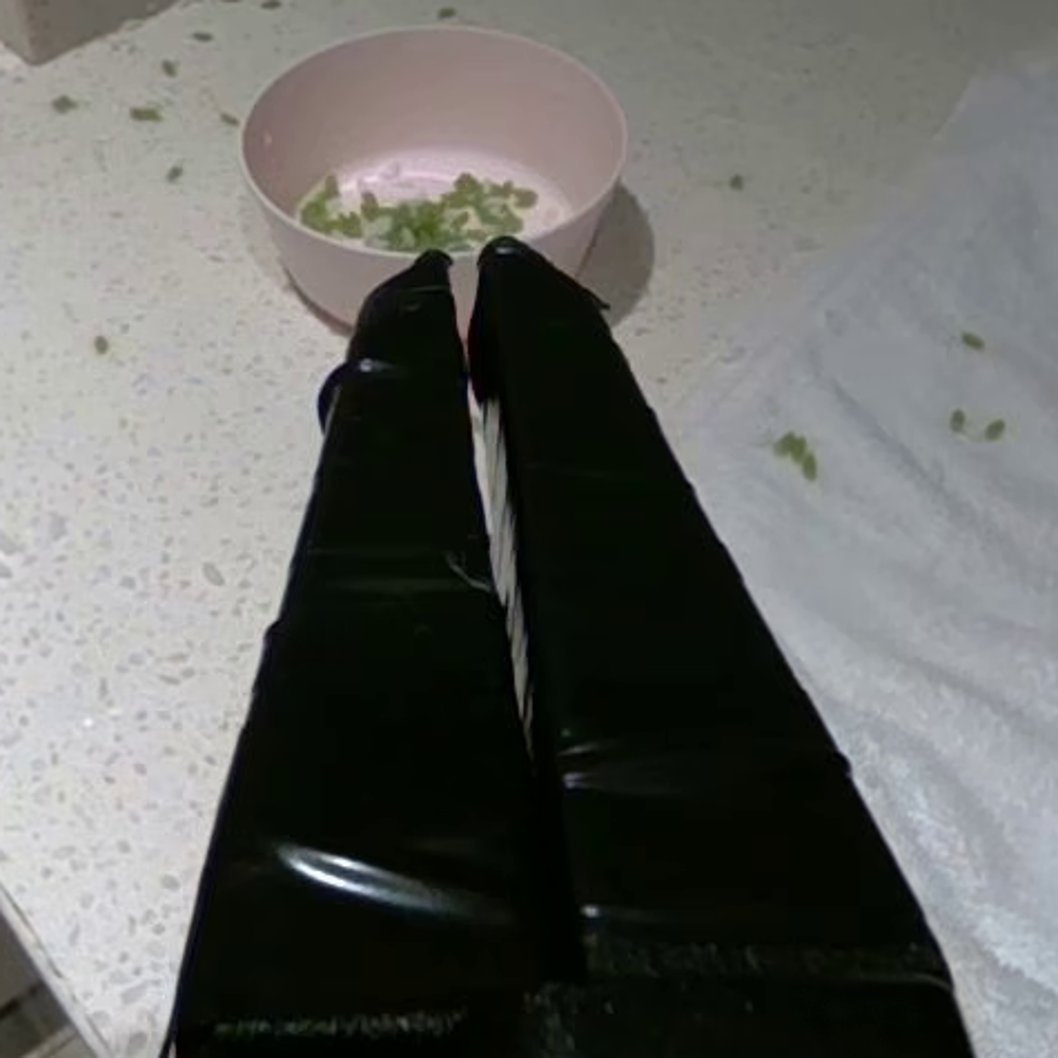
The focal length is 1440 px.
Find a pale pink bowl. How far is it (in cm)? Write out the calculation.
Position in the image: (435, 101)
Opposite edges: (259, 200), (625, 120)
Apparent size = sqrt((625 - 259)**2 + (200 - 120)**2) = 375 px
Physical size ~ 12.0 cm
Depth = focal length * physical size / apparent size = 1440 * 12.0 / 375 = 46.1 cm
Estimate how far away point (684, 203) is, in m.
0.488
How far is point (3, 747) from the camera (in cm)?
35.0
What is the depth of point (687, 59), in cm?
54.9
